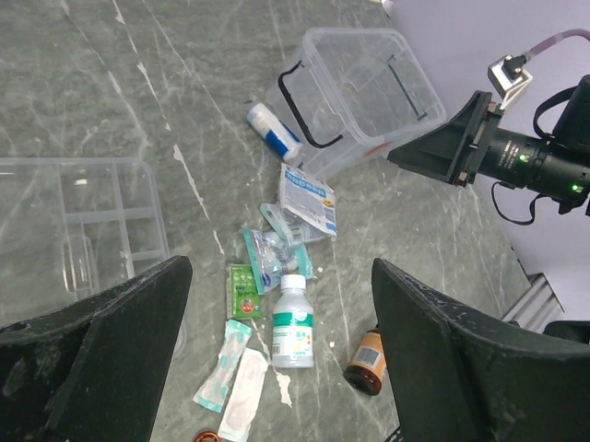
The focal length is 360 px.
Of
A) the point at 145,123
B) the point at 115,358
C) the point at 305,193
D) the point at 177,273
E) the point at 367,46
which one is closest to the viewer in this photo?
the point at 115,358

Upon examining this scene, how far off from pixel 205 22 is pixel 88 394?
21.98 inches

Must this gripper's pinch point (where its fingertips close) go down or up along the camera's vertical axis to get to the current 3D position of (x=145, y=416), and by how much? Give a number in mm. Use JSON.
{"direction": "down", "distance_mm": 38}

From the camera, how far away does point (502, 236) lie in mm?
746

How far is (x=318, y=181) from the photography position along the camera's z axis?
51.4cm

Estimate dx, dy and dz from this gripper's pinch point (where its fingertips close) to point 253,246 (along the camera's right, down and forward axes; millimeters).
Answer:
(-48, 8, 267)

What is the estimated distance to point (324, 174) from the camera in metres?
0.513

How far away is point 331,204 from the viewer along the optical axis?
492 mm

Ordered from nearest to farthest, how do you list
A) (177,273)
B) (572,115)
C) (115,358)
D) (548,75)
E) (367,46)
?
(115,358) < (177,273) < (572,115) < (367,46) < (548,75)

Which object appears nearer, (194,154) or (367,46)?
(194,154)

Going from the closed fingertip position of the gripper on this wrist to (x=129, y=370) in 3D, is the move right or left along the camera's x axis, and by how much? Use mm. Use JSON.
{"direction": "left", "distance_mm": 45}

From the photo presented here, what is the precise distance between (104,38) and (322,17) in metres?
0.411

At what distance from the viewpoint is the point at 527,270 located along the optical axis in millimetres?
794

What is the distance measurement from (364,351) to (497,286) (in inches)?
15.22

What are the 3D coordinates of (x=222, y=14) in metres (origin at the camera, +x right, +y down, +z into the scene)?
(-0.108, -0.318, 0.543)

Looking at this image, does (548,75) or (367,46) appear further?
(548,75)

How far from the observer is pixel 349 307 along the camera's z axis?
48.1cm

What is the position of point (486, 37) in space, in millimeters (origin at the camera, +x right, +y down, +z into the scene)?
(393, -381, 730)

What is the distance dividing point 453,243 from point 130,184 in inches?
21.16

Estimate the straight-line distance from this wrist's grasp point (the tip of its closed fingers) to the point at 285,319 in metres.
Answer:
0.251

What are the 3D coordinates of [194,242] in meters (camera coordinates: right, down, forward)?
(-0.110, 0.021, 0.401)

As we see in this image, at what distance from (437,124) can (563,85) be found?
0.329 metres

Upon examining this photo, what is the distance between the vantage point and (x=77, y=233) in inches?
13.52

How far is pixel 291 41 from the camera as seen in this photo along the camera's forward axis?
0.605m

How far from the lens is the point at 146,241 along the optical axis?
373mm

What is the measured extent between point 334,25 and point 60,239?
0.607m

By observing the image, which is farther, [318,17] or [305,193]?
[318,17]
